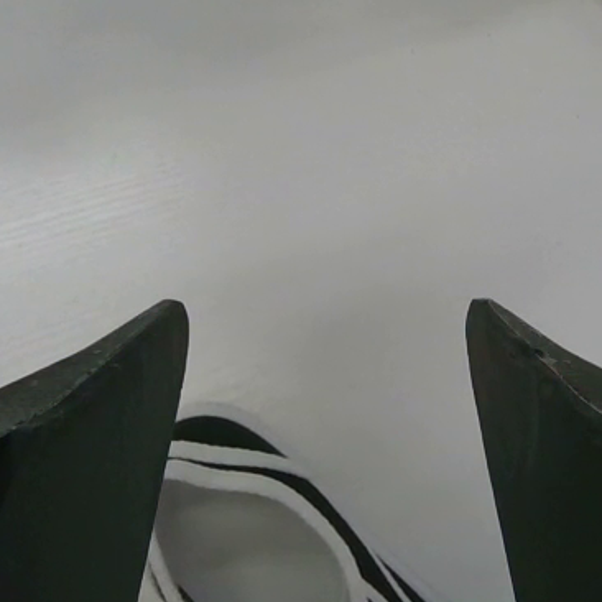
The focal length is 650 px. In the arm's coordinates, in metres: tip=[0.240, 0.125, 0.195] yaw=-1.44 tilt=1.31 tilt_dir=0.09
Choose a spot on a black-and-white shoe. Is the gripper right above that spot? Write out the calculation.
Black-and-white shoe: pixel (252, 546)
Spot straight below the gripper: (279, 433)
Offset right in the image ≈ -0.011 m
Offset up in the image ≈ -0.050 m
Image right, in the arm's axes = (cos(yaw), sin(yaw)) = (cos(-1.44), sin(-1.44)) = (0.130, -0.991)
Image up, in the arm's axes = (-sin(yaw), cos(yaw)) = (0.991, 0.130)
Move = offset right · image right + offset up · image up = -0.011 · (0.130, -0.991) + (-0.050) · (0.991, 0.130) = (-0.051, 0.004) m
Target = tip + move = (0.240, 0.125) + (-0.051, 0.004) = (0.189, 0.129) m
Length of the move = √((-0.051)² + 0.004²) = 0.051 m
Lined up (within 0.02 m)? 0.051 ≥ 0.02, so no
